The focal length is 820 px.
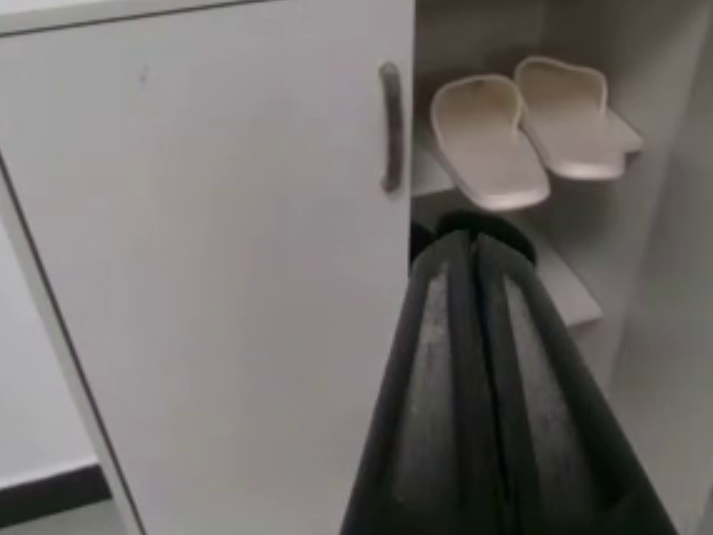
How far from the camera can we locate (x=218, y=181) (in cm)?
56.9

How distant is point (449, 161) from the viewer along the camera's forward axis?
0.73 meters

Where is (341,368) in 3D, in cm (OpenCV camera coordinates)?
(-1.3, 9.1, 73.7)

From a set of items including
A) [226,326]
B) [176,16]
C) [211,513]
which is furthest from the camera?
[211,513]

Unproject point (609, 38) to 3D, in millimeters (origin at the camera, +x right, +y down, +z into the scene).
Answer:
(253, -229, 811)

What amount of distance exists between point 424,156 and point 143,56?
0.33 metres

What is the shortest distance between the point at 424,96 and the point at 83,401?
44.8 cm

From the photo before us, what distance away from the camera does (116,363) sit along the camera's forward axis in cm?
64.1

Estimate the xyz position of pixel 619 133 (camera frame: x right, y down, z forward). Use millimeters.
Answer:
(248, -126, 763)

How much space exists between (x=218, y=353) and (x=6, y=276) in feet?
1.28

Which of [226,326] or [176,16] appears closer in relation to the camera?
[176,16]

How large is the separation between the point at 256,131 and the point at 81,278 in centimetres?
16.2

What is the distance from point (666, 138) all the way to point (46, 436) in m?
0.88

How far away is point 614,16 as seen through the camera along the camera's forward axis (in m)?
0.79

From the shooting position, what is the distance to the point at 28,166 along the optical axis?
516 mm

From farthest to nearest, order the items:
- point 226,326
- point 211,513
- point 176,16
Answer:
1. point 211,513
2. point 226,326
3. point 176,16

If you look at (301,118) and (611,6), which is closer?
(301,118)

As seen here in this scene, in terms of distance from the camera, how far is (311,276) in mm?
654

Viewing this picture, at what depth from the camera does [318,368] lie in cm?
72.8

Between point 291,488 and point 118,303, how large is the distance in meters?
0.32

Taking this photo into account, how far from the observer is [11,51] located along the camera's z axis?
0.47 m

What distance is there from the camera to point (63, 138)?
0.51m
